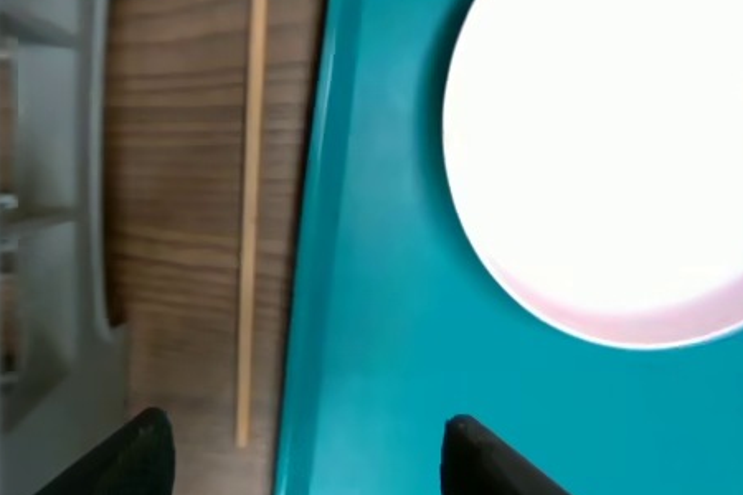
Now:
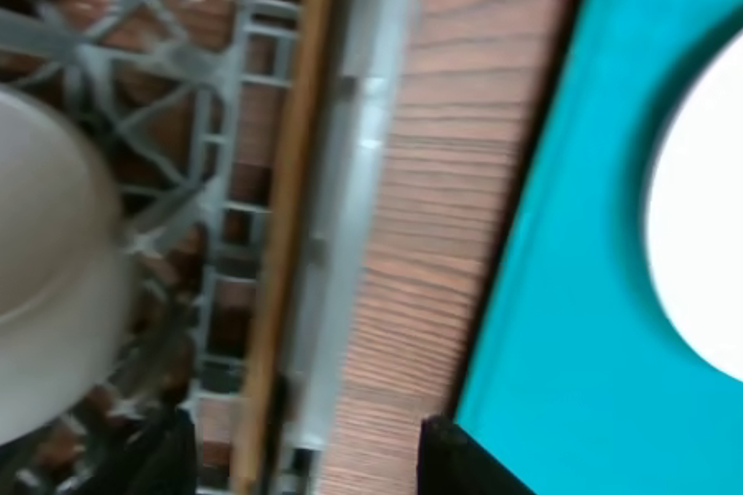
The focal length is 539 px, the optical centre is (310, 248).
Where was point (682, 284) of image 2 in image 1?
[505, 240]
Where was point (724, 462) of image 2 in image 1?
[602, 438]
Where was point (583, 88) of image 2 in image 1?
[364, 40]
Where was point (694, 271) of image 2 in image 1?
[516, 224]
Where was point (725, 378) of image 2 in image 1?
[584, 343]
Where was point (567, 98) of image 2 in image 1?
[345, 50]
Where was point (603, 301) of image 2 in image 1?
[432, 270]
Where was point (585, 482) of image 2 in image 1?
hidden
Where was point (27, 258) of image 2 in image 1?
out of view
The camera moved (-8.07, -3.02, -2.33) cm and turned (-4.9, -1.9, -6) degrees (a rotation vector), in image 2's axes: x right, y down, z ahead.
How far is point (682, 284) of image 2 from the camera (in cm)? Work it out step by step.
Same point in image 1: (505, 240)
Lens distortion: small
With the camera's turn undone = (505, 240) rotated by (4.9, 1.9, 6) degrees = (528, 215)
Shift in x = 528 − 682 = -154 px
Pixels from centre = 528 − 310 = 218 px
Depth = (focal length × move right − pixels from centre × move ahead) ÷ shift = (539 × (-8.07) − 218 × (-2.33)) ÷ (-154) = (-4349.73 − (-507.94)) ÷ (-154) = -3841.79 ÷ (-154) = 24.9 cm
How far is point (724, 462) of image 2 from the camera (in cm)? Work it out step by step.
Same point in image 1: (602, 438)
Lens distortion: small
With the camera's turn undone = (602, 438) rotated by (4.9, 1.9, 6) degrees = (598, 420)
Shift in x = 598 − 724 = -126 px
Pixels from centre = 598 − 310 = 288 px
Depth = (focal length × move right − pixels from centre × move ahead) ÷ shift = (539 × (-8.07) − 288 × (-2.33)) ÷ (-126) = (-4349.73 − (-671.04)) ÷ (-126) = -3678.69 ÷ (-126) = 29.2 cm
